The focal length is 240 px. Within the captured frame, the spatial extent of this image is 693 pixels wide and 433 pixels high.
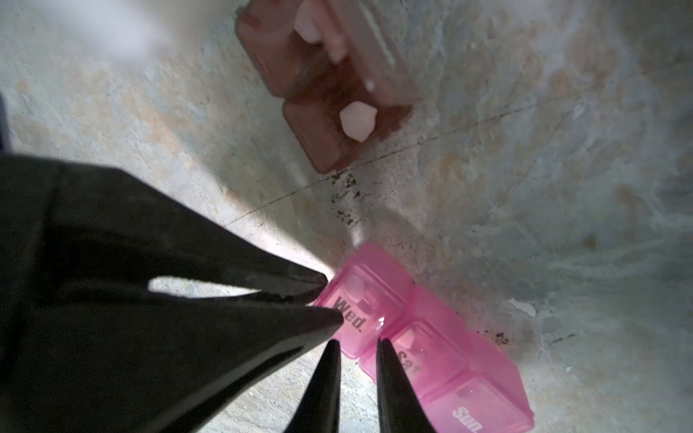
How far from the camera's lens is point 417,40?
0.09 metres

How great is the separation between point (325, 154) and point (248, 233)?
6.2 centimetres

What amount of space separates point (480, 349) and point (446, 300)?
0.02 meters

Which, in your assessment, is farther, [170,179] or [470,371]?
[170,179]

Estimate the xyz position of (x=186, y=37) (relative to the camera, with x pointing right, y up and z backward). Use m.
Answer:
(-0.074, 0.074, -0.109)

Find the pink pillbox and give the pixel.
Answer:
(408,338)

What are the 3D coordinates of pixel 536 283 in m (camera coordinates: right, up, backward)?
(0.074, -0.025, -0.096)

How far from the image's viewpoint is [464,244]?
0.10 m

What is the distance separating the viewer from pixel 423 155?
0.312ft

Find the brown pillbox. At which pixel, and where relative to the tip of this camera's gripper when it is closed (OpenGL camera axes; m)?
[329, 112], offset (-0.009, 0.088, -0.002)

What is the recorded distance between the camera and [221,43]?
0.10 metres

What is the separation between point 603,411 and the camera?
0.337ft

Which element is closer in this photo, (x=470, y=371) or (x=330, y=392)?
(x=330, y=392)

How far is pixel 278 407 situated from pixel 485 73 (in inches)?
4.45

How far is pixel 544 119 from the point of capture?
0.08 metres

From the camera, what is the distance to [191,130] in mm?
122

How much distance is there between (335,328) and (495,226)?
0.07m

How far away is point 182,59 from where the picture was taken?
0.369 feet

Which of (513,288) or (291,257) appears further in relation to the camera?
(291,257)
